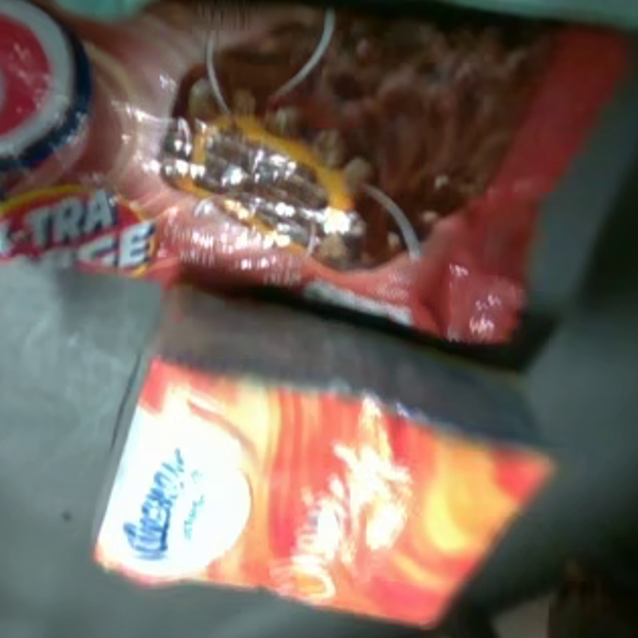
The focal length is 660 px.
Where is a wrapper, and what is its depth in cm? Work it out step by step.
Location: (335, 464)
Edge pixels: (128, 425), (510, 516)
Size in pixels = sqrt((510 - 128)^2 + (516 - 425)^2) = 393 px
True size ≈ 6.8 cm
Depth = focal length * true size / size in pixels = 660 * 6.8 / 393 = 11.4 cm
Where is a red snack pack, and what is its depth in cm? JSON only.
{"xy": [316, 150], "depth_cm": 9.6}
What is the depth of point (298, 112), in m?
0.094
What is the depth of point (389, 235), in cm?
10.4
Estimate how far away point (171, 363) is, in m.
0.103
